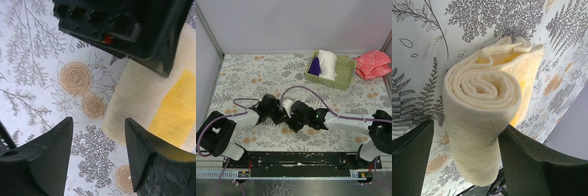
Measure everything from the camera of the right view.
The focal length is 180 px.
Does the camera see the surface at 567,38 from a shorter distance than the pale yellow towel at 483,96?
No.
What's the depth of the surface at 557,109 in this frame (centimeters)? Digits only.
53
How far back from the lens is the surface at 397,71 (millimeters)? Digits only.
97
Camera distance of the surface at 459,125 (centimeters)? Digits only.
12
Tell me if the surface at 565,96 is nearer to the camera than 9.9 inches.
No.
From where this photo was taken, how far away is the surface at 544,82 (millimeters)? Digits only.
306
